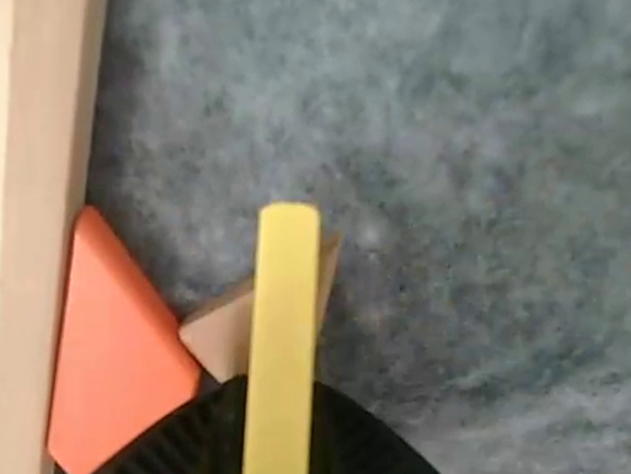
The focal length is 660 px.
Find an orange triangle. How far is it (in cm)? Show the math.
Position in the image: (114, 343)
Endpoints: (60, 341), (191, 354)
Size in the image = √((191 - 60)² + (354 - 341)²) = 132 px
Real size ≈ 2.3 cm
Depth = focal length × real size / size in the image = 660 × 2.3 / 132 = 11.5 cm
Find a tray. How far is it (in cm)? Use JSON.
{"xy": [50, 167], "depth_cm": 10.2}
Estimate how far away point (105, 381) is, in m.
0.121
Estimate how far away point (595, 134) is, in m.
0.106
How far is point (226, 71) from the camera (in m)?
0.104
